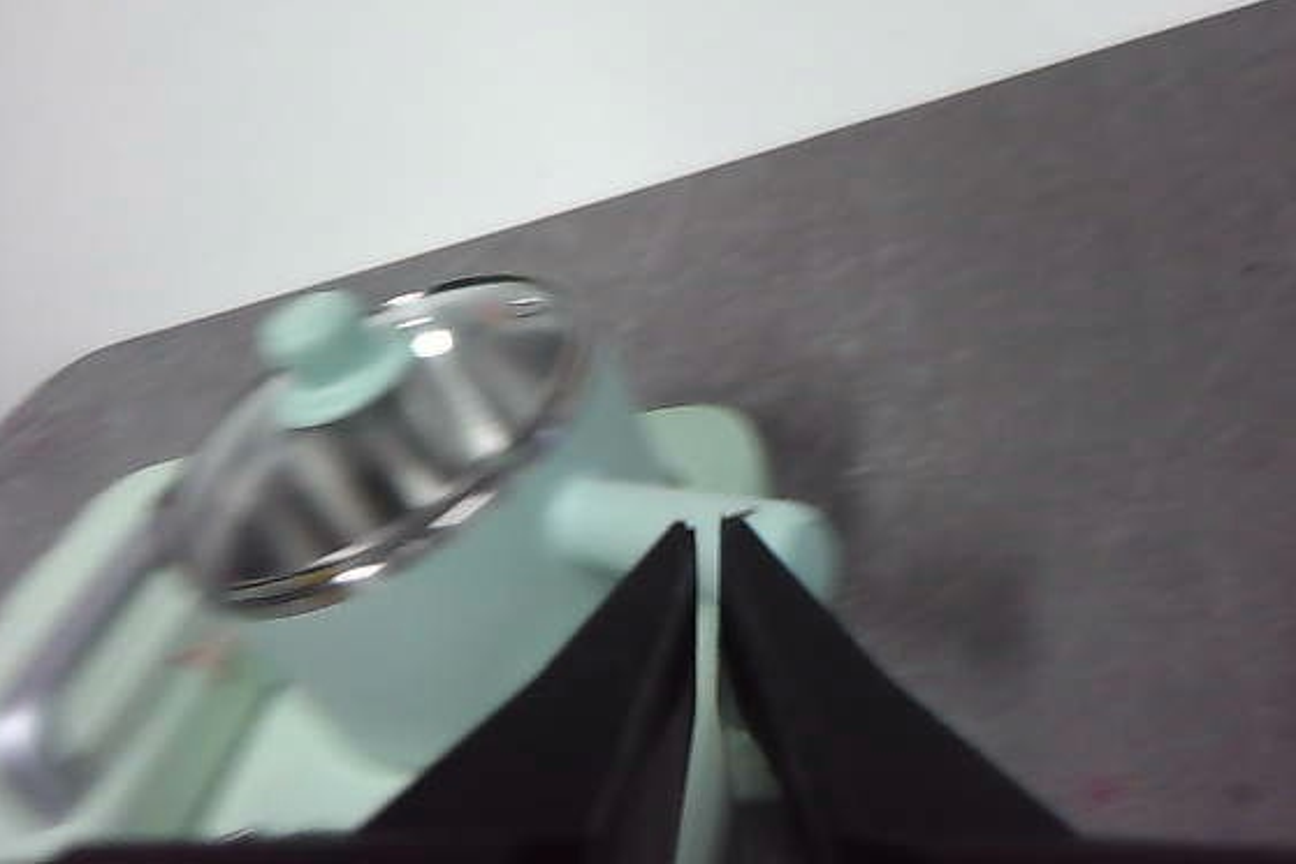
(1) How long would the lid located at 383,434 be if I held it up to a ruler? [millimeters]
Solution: 145 mm
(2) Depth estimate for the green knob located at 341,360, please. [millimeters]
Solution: 331 mm
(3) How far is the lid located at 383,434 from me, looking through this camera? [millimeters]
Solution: 335 mm
